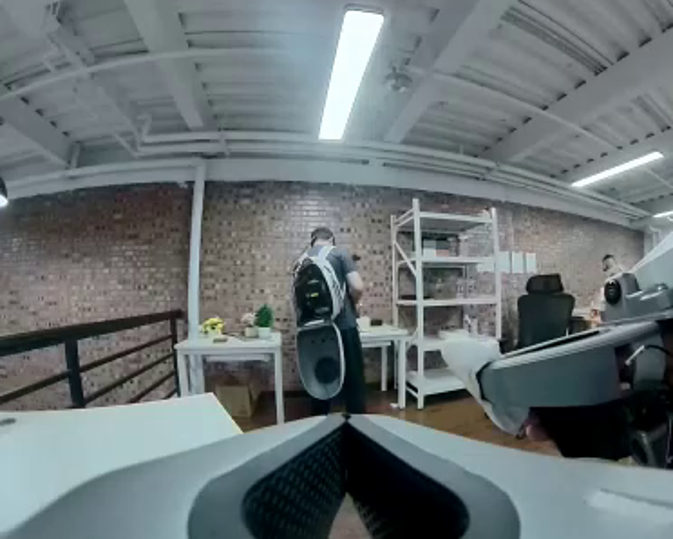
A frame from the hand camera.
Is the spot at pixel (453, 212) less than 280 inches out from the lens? yep
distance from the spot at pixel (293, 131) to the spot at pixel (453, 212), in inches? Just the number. 85.5
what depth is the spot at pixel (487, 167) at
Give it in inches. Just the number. 116.7
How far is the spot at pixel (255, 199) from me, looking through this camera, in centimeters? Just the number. 286.2
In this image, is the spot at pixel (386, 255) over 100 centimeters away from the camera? yep
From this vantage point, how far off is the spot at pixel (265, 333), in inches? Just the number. 84.6
